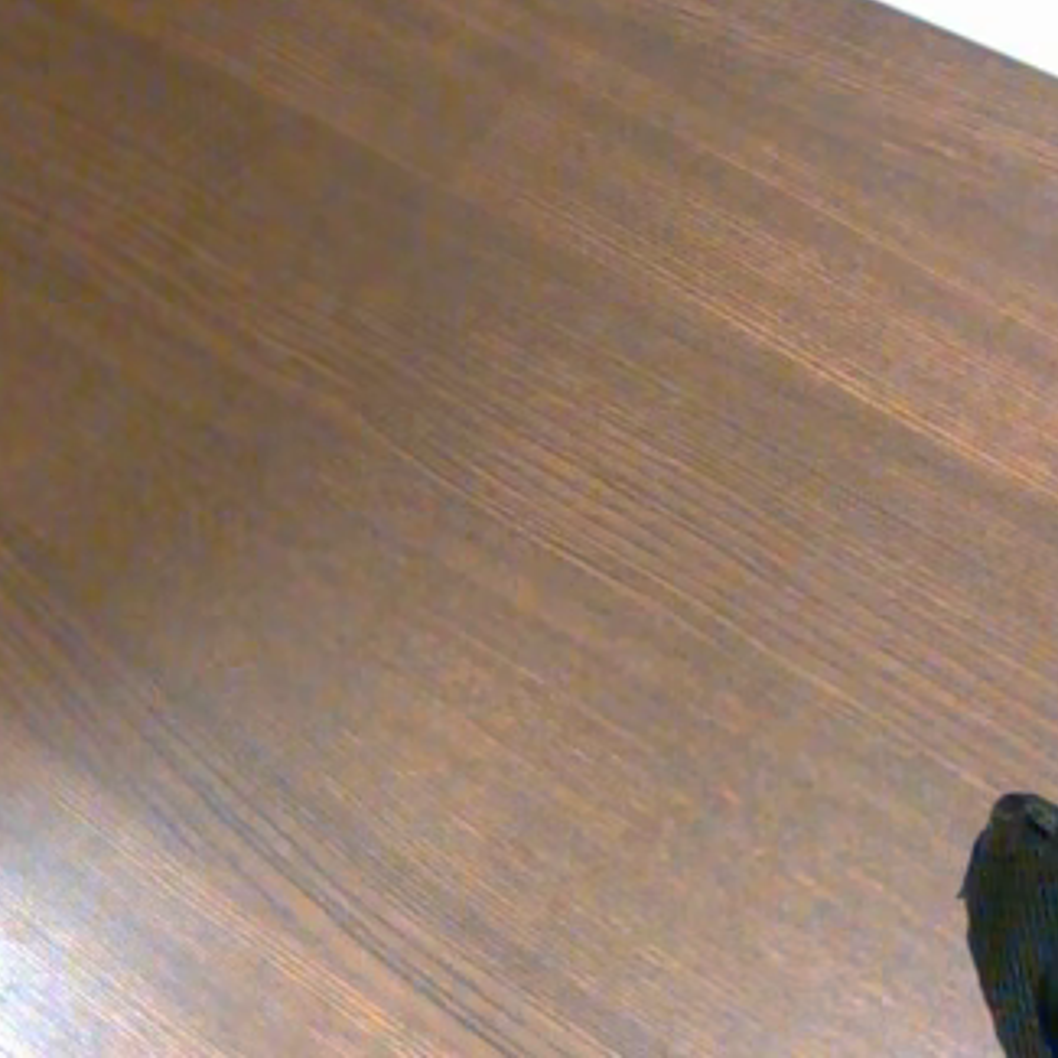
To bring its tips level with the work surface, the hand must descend 30.4 centimetres.
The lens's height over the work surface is 40.2 centimetres.
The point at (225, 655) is 0.0 centimetres above the work surface.
